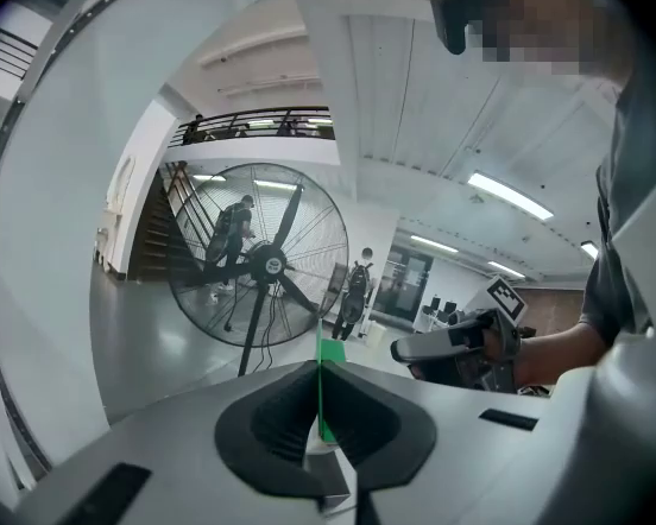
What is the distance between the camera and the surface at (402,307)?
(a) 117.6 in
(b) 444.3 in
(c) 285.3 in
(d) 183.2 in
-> d
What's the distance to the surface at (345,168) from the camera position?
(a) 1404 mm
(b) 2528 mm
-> b
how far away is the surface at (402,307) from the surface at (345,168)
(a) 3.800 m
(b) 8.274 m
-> a
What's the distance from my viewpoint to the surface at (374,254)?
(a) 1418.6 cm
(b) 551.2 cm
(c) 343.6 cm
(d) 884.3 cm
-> c
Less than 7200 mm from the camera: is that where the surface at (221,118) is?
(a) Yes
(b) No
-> a
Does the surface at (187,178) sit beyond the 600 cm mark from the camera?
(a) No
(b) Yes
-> a
